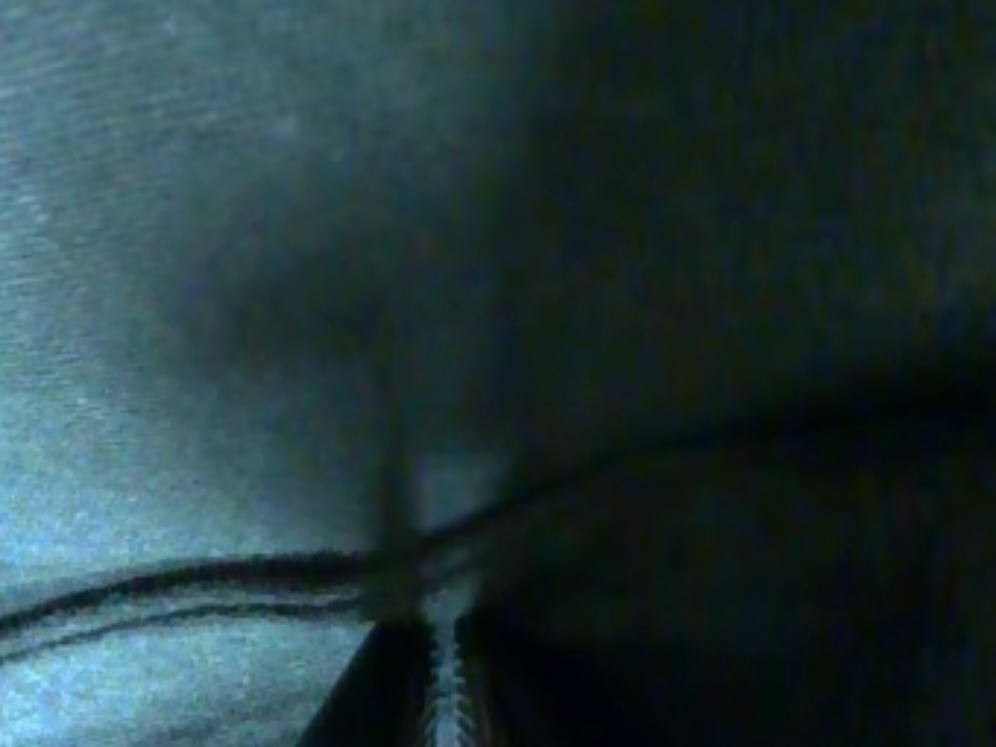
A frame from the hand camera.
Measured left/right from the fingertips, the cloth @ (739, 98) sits 22 mm to the right.
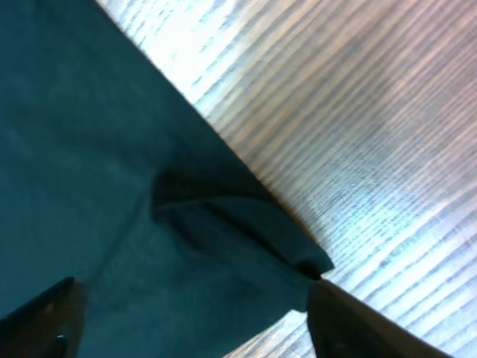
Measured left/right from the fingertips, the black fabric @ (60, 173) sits 83 mm to the left.
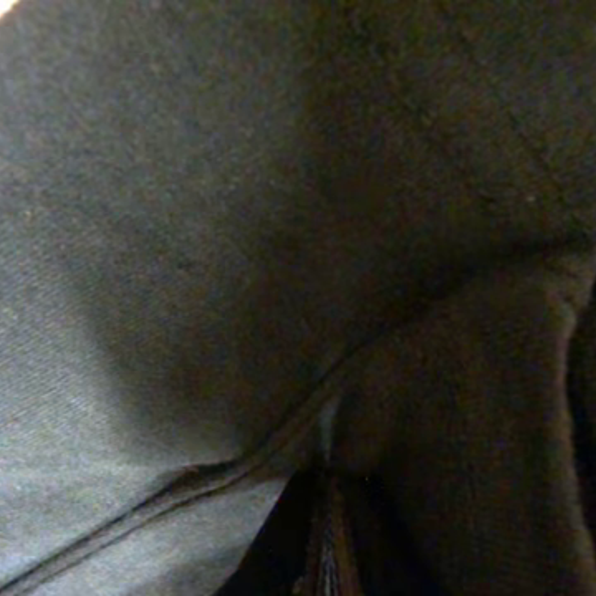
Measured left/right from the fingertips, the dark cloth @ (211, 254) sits 17 mm to the left.
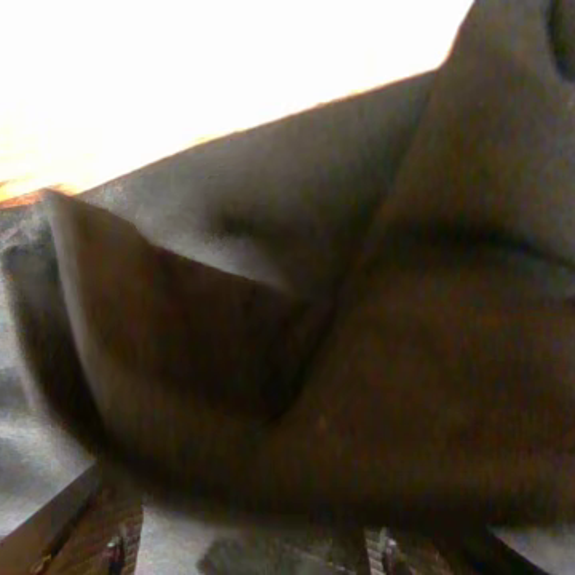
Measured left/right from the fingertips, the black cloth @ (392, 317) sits 31 mm to the right.
